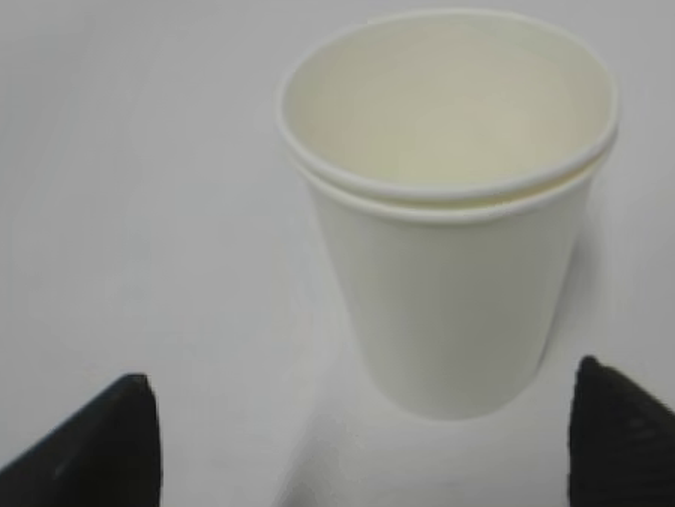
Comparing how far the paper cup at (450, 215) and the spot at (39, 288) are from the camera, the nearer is the paper cup at (450, 215).
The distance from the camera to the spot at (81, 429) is 9.6 centimetres.
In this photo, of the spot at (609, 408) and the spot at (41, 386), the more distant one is the spot at (41, 386).
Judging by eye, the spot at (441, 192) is 13.9 centimetres from the camera.
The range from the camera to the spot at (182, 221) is 28.1 centimetres.
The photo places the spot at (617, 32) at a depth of 33.9 centimetres.
